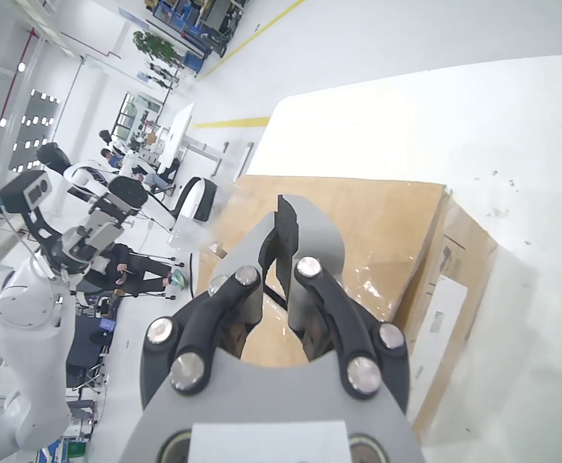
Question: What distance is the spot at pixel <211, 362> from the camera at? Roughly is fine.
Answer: Approximately 0.06 m

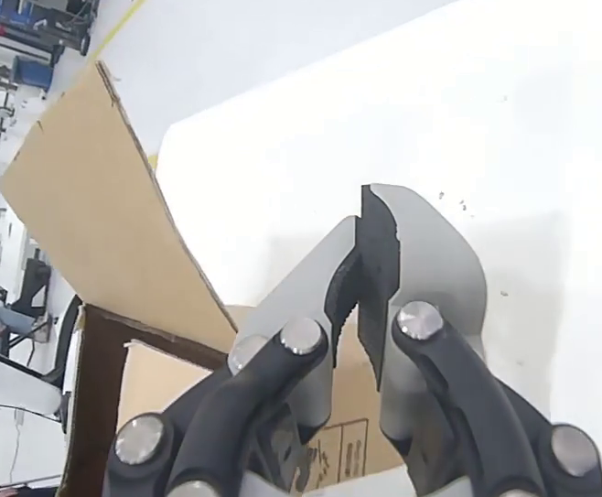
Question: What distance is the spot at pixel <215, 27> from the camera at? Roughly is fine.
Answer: Approximately 2.25 m

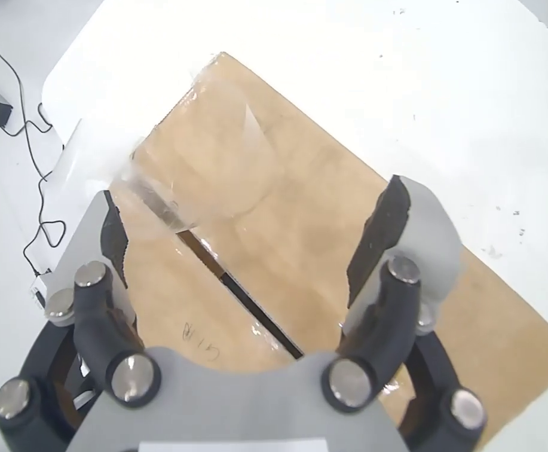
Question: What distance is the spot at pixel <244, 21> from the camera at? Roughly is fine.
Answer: Approximately 0.35 m

